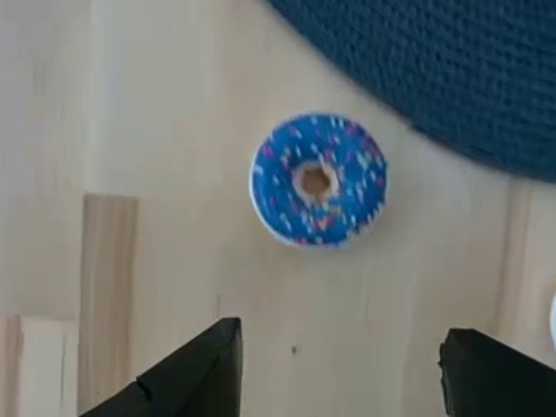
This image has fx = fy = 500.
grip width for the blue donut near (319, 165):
5 cm.
